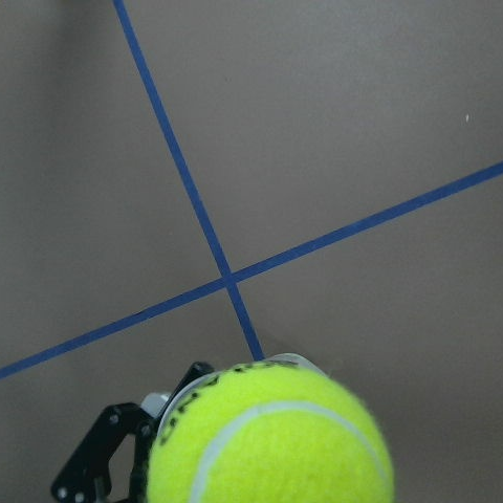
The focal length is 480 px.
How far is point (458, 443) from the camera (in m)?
0.389
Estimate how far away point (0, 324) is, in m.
0.498
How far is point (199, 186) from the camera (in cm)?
46.6
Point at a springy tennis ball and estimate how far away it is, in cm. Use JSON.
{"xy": [269, 432], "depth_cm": 15.3}
